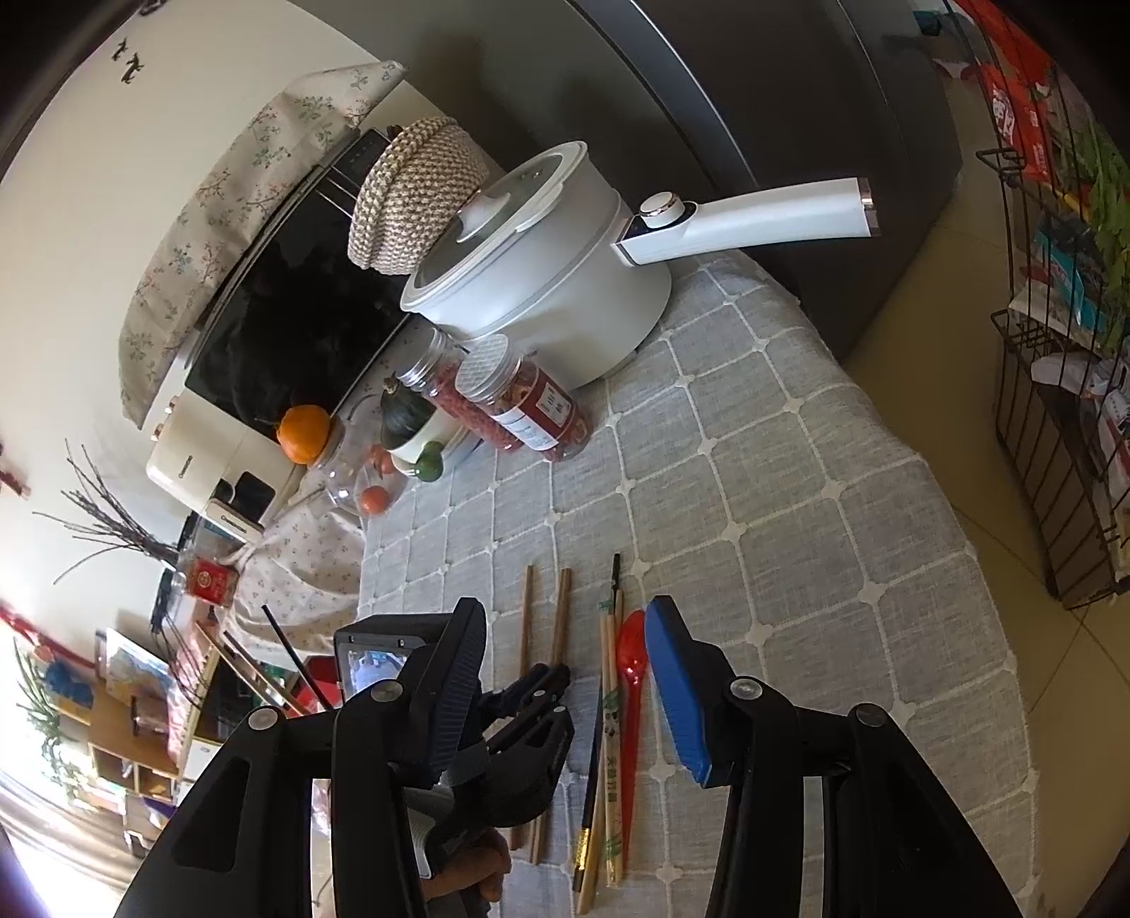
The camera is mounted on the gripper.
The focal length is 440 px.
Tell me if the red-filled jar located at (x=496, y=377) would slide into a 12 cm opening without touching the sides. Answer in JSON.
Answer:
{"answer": true}
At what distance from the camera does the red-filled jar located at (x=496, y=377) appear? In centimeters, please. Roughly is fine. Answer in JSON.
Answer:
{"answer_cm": 31}
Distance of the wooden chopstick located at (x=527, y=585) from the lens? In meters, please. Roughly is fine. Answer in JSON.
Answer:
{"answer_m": 0.36}
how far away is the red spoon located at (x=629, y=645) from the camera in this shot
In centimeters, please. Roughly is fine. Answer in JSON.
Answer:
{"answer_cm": 27}
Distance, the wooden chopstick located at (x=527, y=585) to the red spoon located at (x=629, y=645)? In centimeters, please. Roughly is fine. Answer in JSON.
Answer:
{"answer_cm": 11}
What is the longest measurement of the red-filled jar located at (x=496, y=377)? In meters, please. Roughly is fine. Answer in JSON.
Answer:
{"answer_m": 0.13}
